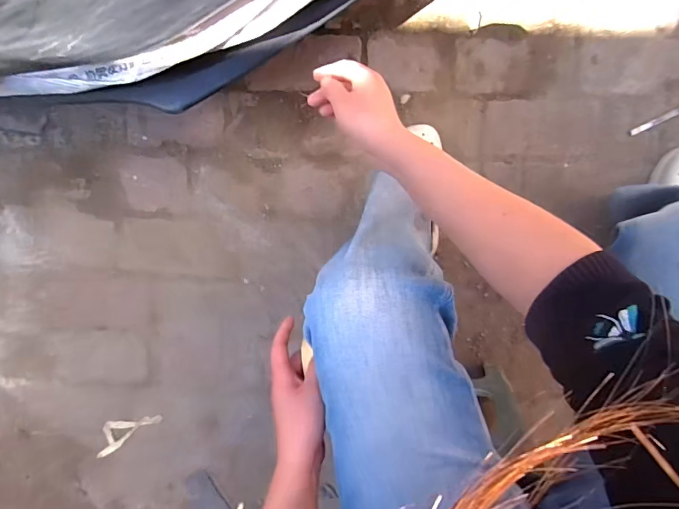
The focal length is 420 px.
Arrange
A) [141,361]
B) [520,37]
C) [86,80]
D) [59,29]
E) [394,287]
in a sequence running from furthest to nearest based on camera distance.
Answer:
[141,361] > [520,37] > [86,80] > [59,29] > [394,287]

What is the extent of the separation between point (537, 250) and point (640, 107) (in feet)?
2.215

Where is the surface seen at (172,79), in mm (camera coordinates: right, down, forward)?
(-217, -229, 573)

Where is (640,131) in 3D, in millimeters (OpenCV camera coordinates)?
(571, -232, 756)

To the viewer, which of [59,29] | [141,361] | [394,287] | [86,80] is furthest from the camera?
[141,361]

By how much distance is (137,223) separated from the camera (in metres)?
0.863

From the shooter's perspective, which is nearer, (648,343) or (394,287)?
(648,343)

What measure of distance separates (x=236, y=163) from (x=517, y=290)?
65.3 centimetres

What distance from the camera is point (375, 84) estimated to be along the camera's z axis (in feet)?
1.330

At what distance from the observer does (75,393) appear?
0.916 meters

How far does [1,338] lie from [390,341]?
36.75 inches

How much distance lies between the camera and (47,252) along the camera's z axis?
2.940ft

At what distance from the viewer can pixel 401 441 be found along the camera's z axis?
365mm

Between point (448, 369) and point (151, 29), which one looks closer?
point (448, 369)

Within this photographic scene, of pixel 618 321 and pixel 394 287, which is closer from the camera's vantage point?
pixel 618 321

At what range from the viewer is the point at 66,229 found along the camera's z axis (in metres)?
0.884

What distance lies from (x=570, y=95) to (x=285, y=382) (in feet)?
2.388

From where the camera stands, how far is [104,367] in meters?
0.905

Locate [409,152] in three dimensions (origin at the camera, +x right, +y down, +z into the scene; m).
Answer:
(0.062, -0.089, 0.366)

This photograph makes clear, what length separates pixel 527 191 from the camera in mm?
798

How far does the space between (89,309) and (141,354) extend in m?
0.138

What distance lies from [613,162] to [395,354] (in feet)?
2.250

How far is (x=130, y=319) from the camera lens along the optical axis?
2.920 feet
